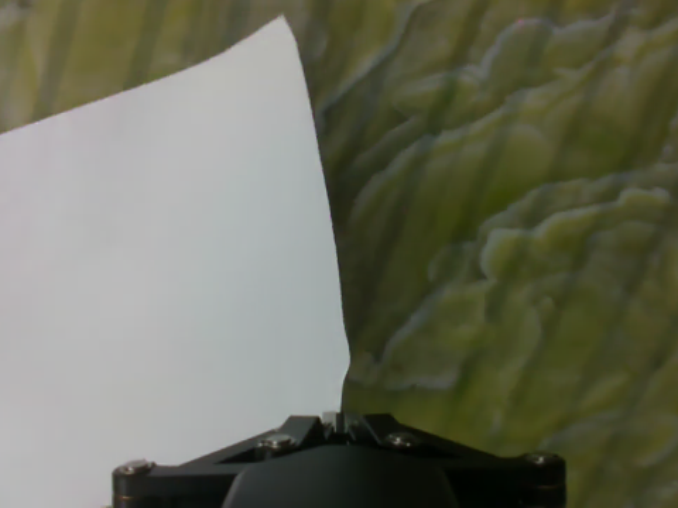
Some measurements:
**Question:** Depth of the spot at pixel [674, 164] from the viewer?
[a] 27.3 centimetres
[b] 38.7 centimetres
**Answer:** b

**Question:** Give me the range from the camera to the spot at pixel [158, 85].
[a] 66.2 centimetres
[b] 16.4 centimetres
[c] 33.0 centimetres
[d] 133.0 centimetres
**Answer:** c

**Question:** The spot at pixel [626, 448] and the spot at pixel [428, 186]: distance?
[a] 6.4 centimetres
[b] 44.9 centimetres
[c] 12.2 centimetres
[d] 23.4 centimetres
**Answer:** d

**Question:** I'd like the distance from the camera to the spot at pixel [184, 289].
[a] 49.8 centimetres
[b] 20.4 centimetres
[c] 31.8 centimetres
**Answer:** c

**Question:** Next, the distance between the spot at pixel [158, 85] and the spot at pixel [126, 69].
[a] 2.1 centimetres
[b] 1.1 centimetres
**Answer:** a

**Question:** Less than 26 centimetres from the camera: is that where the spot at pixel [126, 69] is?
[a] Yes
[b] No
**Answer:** b

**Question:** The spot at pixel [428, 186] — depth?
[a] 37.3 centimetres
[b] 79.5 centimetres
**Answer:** a

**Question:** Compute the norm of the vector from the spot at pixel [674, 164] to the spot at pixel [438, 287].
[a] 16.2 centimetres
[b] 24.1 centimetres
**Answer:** a

